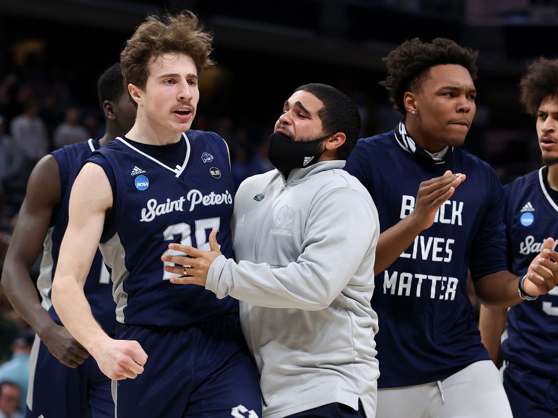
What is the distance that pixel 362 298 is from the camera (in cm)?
343

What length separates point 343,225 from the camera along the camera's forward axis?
3.25m

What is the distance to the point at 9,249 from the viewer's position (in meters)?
4.37

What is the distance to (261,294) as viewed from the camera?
3.14m

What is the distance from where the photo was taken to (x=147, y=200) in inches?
132

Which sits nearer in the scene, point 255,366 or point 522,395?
point 255,366

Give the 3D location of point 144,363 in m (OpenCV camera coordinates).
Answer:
(-0.52, 0.60, 3.11)

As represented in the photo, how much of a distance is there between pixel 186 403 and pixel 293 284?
679 millimetres

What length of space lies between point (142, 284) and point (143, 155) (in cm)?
56

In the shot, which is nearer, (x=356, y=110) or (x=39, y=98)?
(x=356, y=110)

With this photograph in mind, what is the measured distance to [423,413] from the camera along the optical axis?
4.06m

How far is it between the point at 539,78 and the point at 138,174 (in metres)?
2.62

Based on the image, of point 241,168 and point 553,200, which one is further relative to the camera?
point 241,168

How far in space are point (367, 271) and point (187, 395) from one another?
92cm

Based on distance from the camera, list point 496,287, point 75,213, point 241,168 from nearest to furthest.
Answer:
point 75,213
point 496,287
point 241,168

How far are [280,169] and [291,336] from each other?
0.76 metres

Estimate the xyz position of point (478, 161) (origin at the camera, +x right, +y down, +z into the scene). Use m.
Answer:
(1.09, -0.26, 4.40)

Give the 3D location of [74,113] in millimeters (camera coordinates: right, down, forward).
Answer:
(-3581, -1667, 14140)

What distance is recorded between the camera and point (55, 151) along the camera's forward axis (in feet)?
14.5

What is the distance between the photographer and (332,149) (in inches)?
143

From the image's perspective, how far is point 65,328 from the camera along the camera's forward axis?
3.99m

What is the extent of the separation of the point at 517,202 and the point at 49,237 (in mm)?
2679

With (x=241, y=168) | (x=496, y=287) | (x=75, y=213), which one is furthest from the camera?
(x=241, y=168)
